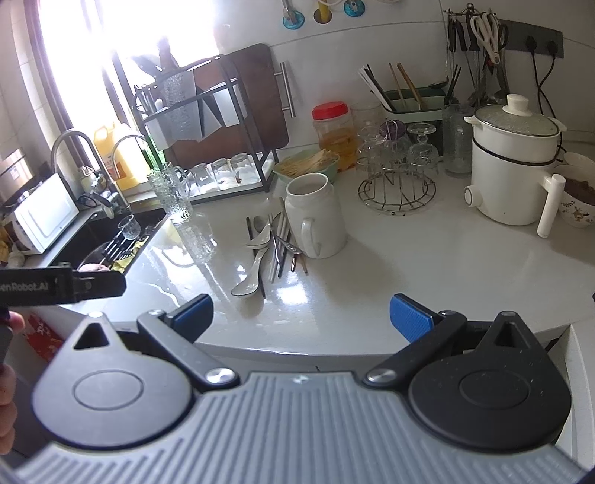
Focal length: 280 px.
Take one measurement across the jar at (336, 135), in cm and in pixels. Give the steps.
Actual size: about 9.9 cm
Edges: (318, 140), (355, 131)
Size in pixels = sqrt((355 - 318)^2 + (140 - 131)^2) = 38 px
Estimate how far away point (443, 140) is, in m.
0.559
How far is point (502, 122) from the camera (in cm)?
33.2
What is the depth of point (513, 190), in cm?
36.3
